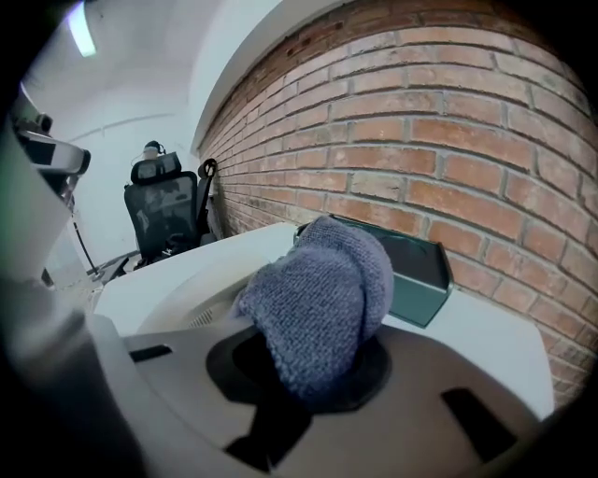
1. Point to a dark box. If something is missing from the image, reply "n/a".
x=415, y=265
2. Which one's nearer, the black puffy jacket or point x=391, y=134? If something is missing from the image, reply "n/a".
n/a
